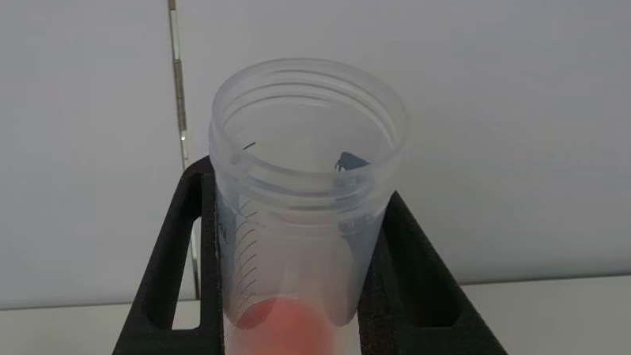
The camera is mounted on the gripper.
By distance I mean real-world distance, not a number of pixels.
<question>How far off is the spot at 173,65 from the spot at 629,96?</question>
<answer>As the crow flies, the spot at 629,96 to the spot at 173,65 is 0.286 m.</answer>
<question>How far is the spot at 204,128 located from the spot at 60,233?</question>
<answer>The actual distance between the spot at 204,128 and the spot at 60,233 is close to 0.133 m.</answer>
<question>What's the distance to the spot at 495,141 from the camera position?</question>
<answer>The photo places the spot at 495,141 at a depth of 0.356 m.</answer>
<question>What's the depth to the spot at 60,233?</question>
<answer>The range from the camera to the spot at 60,233 is 0.334 m.</answer>
<question>How much farther into the scene does the spot at 629,96 lie than the spot at 173,65?</question>
<answer>With the spot at 173,65 set to zero depth, the spot at 629,96 sits at 0.078 m.</answer>
<question>What's the straight distance from the spot at 472,103 over to the spot at 495,141?</question>
<answer>Straight-line distance, the spot at 472,103 to the spot at 495,141: 0.038 m.</answer>
<question>What's the distance from my viewpoint to the spot at 596,276?</question>
<answer>The spot at 596,276 is at a depth of 0.478 m.</answer>
